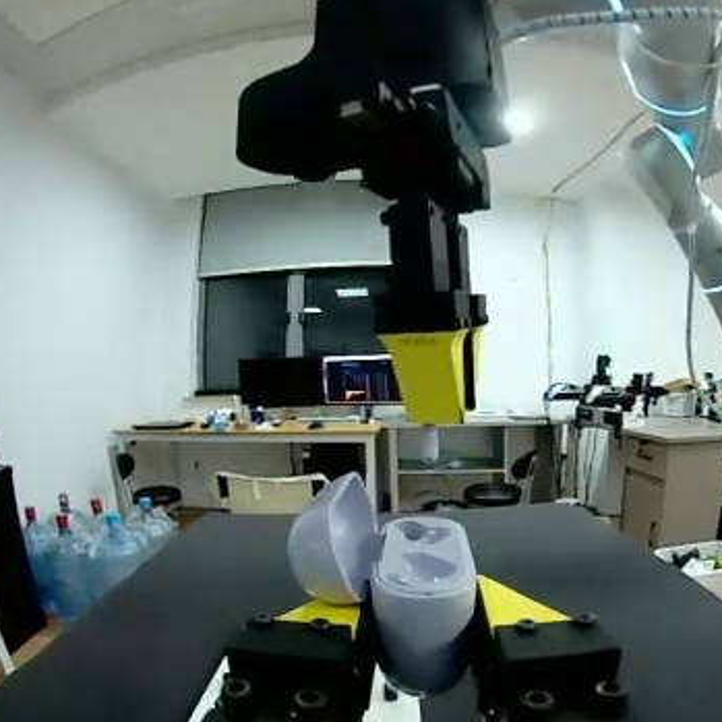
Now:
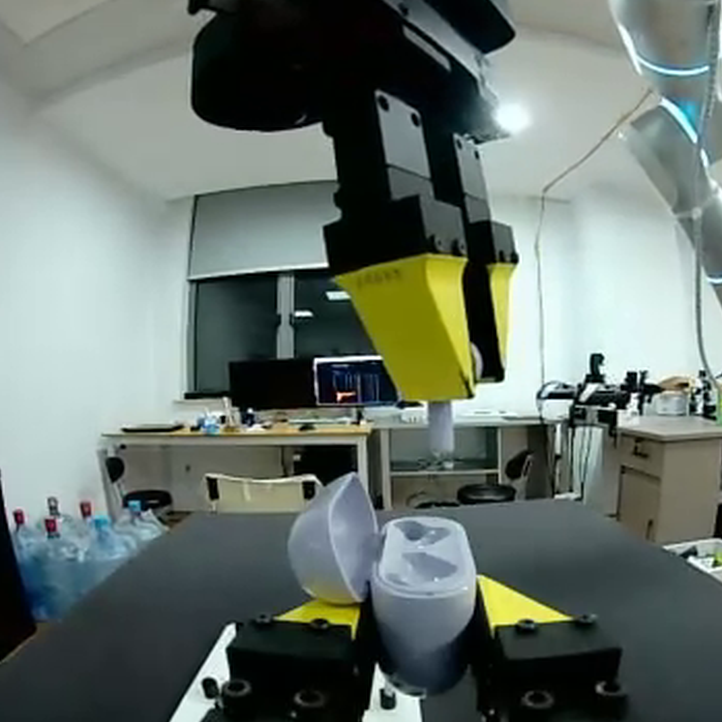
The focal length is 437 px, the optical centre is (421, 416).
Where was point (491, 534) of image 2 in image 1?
[491, 535]
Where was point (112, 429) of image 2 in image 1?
[123, 426]
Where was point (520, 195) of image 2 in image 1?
[529, 194]
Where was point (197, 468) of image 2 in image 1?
[206, 465]
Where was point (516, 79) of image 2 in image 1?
[524, 82]
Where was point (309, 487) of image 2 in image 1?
[318, 486]
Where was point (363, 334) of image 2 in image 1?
[371, 334]
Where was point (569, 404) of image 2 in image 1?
[576, 405]
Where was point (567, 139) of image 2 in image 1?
[576, 141]
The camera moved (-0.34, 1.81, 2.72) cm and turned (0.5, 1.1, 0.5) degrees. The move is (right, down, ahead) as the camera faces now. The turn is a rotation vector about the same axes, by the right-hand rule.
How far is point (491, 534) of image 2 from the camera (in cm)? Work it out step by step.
Same point in image 1: (491, 535)
Lens distortion: small
Without the rotation = (491, 535) rotated by (-0.5, -1.1, -0.5) degrees = (484, 538)
Disparity in x = 484 - 491 = -7 px, too small to triangulate
Depth by eye ≈ 57.6 cm
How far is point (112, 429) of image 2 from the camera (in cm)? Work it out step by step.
Same point in image 1: (123, 426)
Lens distortion: too large to triangulate
Depth by eye ≈ 227.1 cm
